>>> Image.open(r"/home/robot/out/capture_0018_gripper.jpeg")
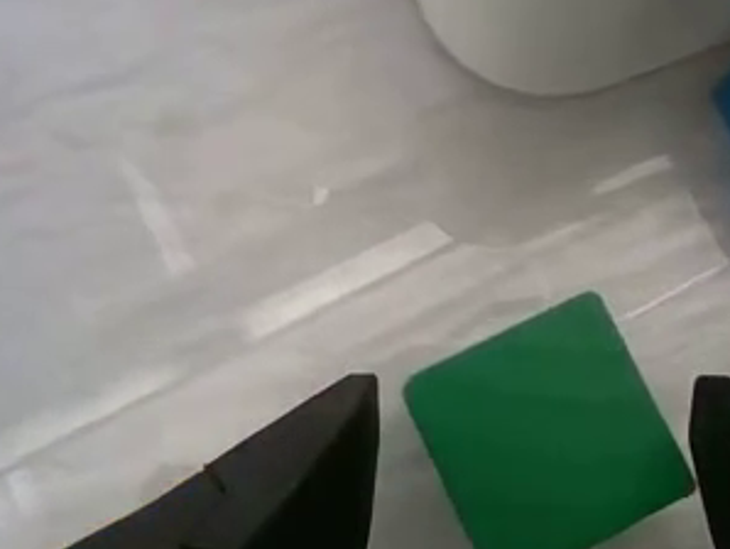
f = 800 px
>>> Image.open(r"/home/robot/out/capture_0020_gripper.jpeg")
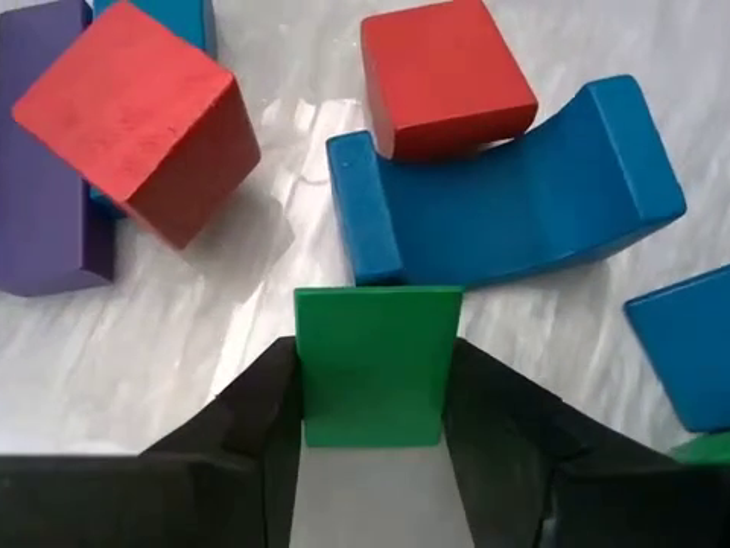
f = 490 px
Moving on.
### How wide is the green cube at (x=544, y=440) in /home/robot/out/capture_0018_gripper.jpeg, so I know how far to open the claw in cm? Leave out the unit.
3.0

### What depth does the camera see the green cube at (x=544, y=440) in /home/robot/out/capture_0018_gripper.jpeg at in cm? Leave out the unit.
10.5

